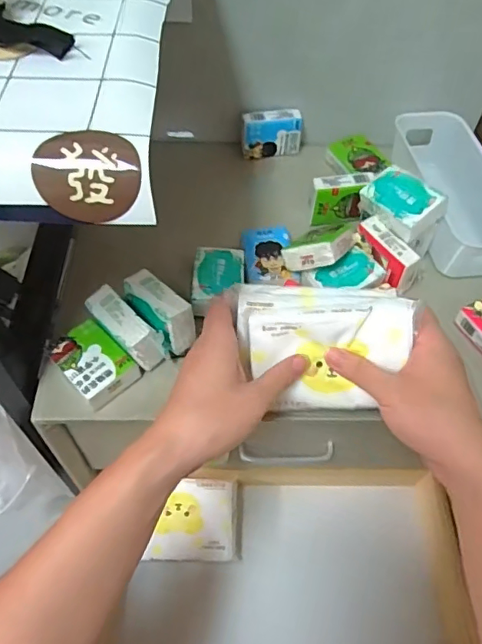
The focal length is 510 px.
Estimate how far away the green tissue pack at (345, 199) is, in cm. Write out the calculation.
Edge pixels: (312, 179), (372, 179)
Physical size ≈ 6.9 cm
Size in the image = 372 − 312 = 60 px
Distance = focal length × physical size ÷ size in the image = 510 × 6.9 ÷ 60 = 58.6 cm
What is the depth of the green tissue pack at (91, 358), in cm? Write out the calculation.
Edge pixels: (71, 330), (122, 392)
Physical size ≈ 7.4 cm
Size in the image = √((122 − 71)² + (392 − 330)²) = 80 px
Distance = focal length × physical size ÷ size in the image = 510 × 7.4 ÷ 80 = 47.2 cm
